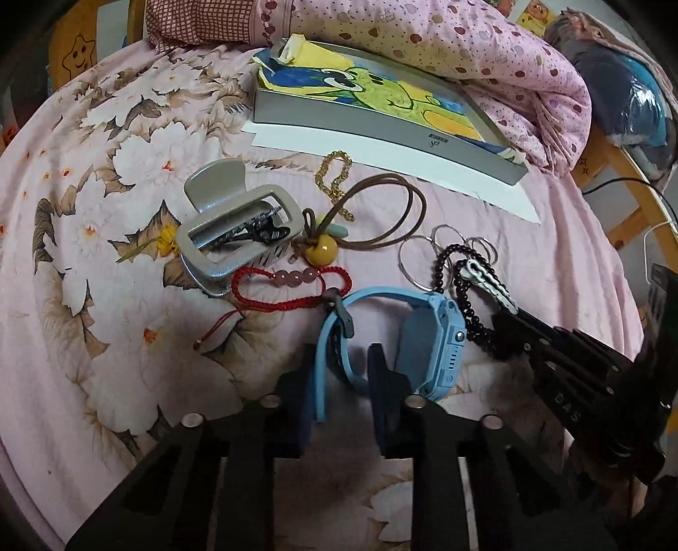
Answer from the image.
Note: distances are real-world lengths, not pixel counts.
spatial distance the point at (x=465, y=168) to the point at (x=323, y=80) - 0.220 meters
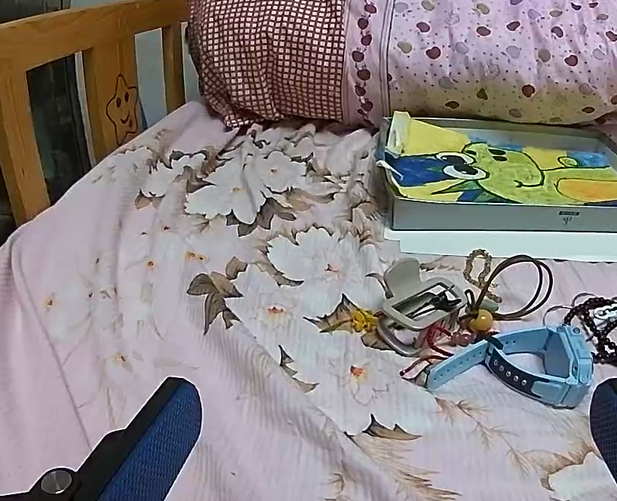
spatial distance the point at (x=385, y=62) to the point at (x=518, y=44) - 0.185 meters
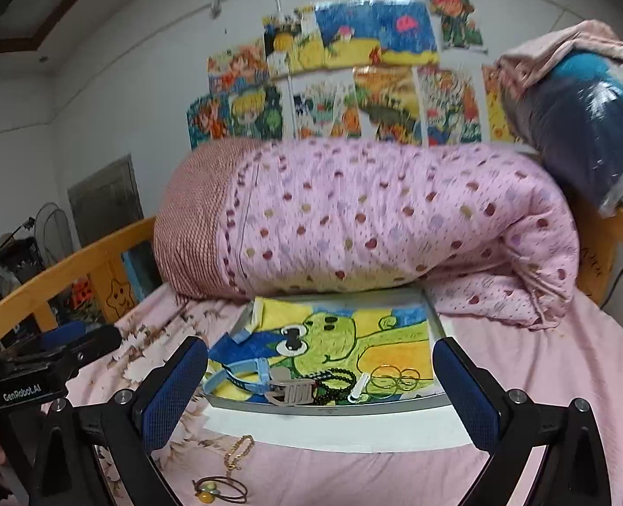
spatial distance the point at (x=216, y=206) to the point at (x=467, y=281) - 0.528 meters
